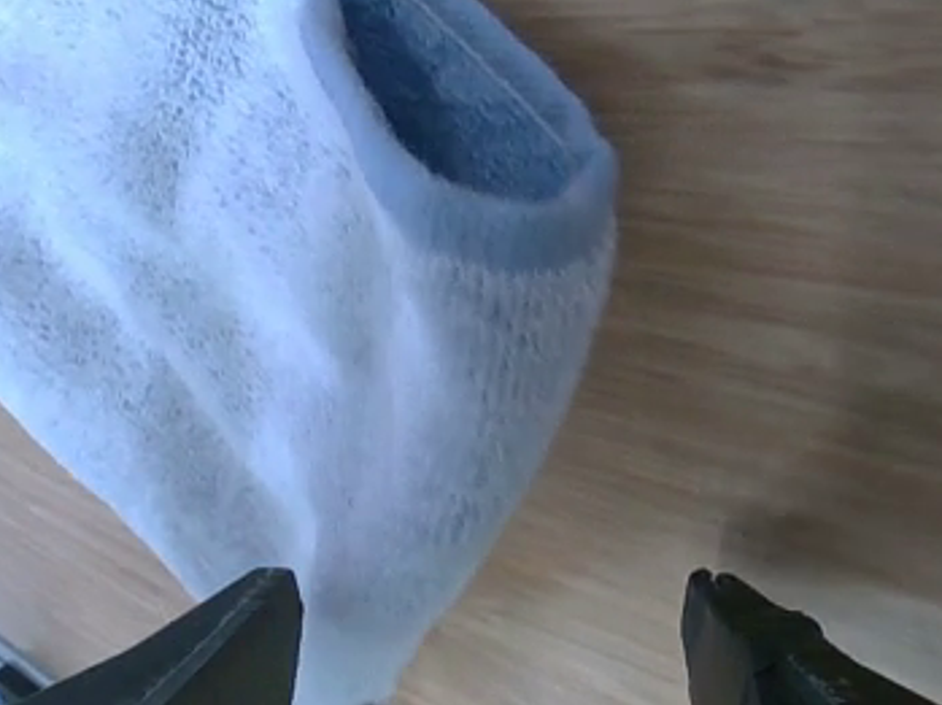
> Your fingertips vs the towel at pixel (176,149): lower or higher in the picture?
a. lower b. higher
a.
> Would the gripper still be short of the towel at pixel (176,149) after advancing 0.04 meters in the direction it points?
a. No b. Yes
b.
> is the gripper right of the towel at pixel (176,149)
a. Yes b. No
a.
